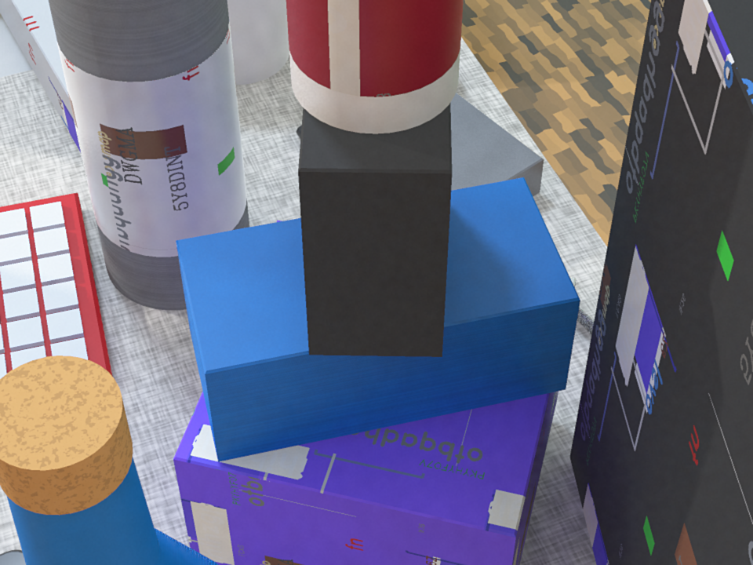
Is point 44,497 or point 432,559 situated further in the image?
point 432,559

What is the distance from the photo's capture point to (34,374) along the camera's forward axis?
0.305m

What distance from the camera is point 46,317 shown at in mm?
687

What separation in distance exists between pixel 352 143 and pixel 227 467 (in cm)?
15.5

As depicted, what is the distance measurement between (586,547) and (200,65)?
0.883 ft

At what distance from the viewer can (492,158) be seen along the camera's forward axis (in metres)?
0.747

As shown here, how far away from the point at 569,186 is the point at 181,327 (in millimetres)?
1444

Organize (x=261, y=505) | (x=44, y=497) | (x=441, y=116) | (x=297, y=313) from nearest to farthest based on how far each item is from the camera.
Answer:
(x=44, y=497)
(x=441, y=116)
(x=297, y=313)
(x=261, y=505)

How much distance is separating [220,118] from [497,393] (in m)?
0.191

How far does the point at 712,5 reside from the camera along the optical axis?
0.402 m

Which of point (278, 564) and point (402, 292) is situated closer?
point (402, 292)

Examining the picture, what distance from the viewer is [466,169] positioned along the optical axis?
74.2 cm

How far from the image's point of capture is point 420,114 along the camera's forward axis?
1.434 ft

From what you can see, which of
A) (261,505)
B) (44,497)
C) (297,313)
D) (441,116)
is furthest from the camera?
(261,505)

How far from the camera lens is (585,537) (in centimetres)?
62.5

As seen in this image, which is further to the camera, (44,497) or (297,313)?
(297,313)

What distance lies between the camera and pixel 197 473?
537 millimetres

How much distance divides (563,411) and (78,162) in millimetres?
306

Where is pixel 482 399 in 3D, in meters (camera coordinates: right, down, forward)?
(0.041, 0.045, 0.545)

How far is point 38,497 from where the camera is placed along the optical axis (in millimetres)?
297

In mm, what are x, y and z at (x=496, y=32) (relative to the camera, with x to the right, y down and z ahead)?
(197, -411, 2324)

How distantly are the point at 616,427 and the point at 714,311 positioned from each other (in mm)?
143

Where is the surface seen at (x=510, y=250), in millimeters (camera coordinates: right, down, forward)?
(50, -12, 528)
